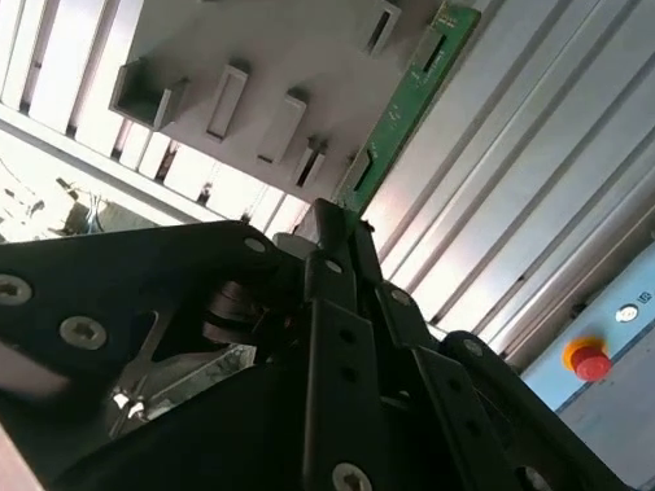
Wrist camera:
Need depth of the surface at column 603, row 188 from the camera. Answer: 0.42 m
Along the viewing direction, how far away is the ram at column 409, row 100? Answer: 0.16 m
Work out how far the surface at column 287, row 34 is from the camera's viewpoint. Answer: 0.37 m
